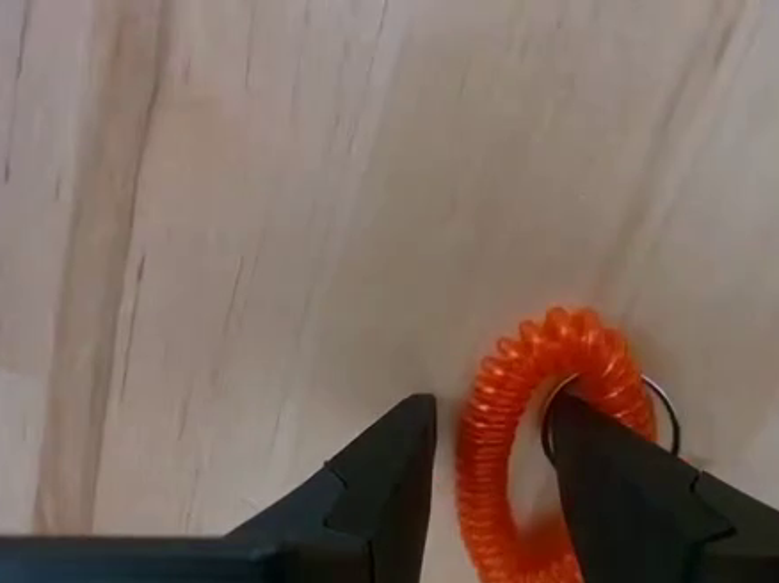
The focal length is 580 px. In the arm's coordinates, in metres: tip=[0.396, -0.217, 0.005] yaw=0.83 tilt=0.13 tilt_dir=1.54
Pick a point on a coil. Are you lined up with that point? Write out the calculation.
Coil: at (482, 443)
Spot straight below the gripper: (503, 426)
Error right in the image: about -0.005 m
Error up in the image: about 0.001 m
Image right, in the arm's axes = (cos(yaw), sin(yaw)) = (cos(0.83), sin(0.83)) = (0.675, 0.738)
Image up, in the arm's axes = (-sin(yaw), cos(yaw)) = (-0.738, 0.675)
Move = error right * image right + error up * image up = -0.005 * (0.675, 0.738) + 0.001 * (-0.738, 0.675) = (-0.004, -0.003) m
Goal = tip + move = (0.396, -0.217) + (-0.004, -0.003) = (0.392, -0.220) m
Distance to move = sqrt((-0.004)^2 + (-0.003)^2) = 0.005 m
Lined up (within 0.02 m)? 0.005 < 0.02, so yes
